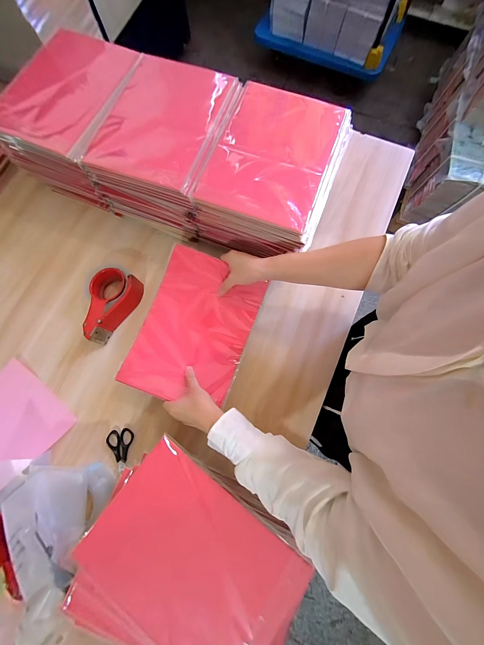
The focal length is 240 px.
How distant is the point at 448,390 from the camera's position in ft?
0.660

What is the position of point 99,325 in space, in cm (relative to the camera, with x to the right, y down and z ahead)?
(-29.9, 0.6, 50.9)

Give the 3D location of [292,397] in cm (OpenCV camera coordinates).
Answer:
(10.9, 16.3, 52.6)

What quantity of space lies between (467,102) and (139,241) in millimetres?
1667

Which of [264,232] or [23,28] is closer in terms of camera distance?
[264,232]

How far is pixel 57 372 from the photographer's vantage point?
53.2 centimetres

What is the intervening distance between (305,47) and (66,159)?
2.200 metres

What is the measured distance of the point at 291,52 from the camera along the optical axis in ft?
5.568

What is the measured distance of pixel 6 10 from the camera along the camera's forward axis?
564 mm

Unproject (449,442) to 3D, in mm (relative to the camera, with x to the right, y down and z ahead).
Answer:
(159, 92, 185)

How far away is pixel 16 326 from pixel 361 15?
2.443 meters

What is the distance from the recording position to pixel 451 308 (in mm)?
236

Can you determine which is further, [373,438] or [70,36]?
[70,36]

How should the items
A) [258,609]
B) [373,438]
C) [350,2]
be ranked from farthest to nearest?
[350,2] → [258,609] → [373,438]

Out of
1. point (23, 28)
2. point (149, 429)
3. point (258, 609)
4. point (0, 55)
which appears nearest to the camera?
point (258, 609)

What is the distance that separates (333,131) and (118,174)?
43.7 cm

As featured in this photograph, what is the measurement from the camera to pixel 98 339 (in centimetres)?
51.9

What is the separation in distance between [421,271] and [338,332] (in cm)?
27.8

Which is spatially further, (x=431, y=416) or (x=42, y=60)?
(x=42, y=60)

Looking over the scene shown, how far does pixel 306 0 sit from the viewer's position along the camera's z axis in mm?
1602

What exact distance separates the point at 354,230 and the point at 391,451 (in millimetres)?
524

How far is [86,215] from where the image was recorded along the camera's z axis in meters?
0.626

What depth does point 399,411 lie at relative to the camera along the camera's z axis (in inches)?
9.37
